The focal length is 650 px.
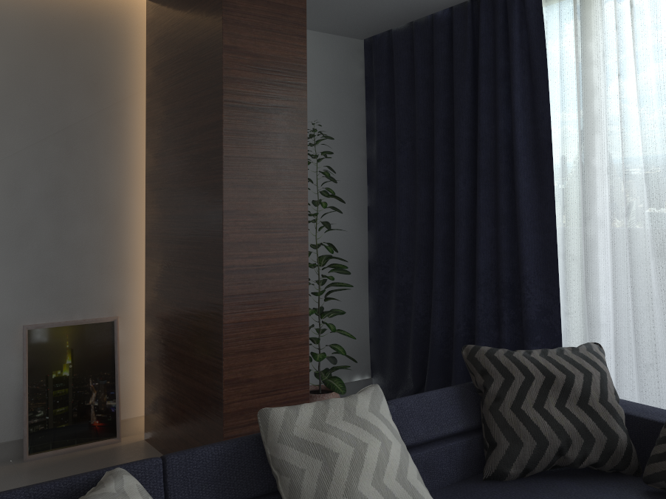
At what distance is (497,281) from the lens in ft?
12.4

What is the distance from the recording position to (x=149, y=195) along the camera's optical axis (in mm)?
3746

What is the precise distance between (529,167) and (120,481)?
8.72 feet

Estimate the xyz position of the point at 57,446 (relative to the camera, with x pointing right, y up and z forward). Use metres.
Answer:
(-1.48, -1.05, 3.66)

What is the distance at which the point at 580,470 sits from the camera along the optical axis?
2.48m

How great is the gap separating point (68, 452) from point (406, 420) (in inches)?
86.2

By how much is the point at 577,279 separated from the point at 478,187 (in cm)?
76

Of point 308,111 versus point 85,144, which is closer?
point 85,144

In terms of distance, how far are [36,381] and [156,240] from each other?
97 centimetres

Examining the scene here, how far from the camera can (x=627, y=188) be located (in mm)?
3091

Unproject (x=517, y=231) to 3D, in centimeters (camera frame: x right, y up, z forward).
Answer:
(105, 10, 369)

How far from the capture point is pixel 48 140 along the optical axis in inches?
142

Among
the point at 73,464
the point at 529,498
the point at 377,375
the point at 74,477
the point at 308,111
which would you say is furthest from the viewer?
the point at 377,375

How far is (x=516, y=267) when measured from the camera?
371cm

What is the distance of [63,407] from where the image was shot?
3.68 meters

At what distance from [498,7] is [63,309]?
299cm

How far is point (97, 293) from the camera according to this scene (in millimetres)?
3802

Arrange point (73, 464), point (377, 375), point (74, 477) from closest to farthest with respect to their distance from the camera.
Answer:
1. point (74, 477)
2. point (73, 464)
3. point (377, 375)

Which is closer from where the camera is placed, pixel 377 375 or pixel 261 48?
pixel 261 48

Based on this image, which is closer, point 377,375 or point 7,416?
point 7,416

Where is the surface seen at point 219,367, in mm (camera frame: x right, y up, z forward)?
(-509, -525, 3017)

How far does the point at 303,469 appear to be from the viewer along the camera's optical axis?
188 centimetres

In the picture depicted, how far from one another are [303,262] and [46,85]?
1781 mm
